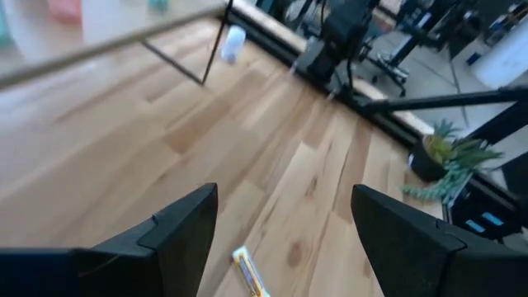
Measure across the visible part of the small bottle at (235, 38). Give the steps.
Real size ≈ 6.9 cm
Opposite edges: (227, 60), (240, 27)
Size in the image = √((240 − 227)² + (60 − 27)²) = 35 px
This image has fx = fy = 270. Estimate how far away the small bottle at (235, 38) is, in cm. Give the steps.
Depth = focal length × real size / size in the image = 270 × 6.9 / 35 = 53.2 cm
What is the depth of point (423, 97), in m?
0.557
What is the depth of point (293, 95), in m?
0.567
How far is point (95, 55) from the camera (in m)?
0.220
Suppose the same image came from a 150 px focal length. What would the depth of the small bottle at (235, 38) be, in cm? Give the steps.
Depth = focal length × real size / size in the image = 150 × 6.9 / 35 = 29.6 cm
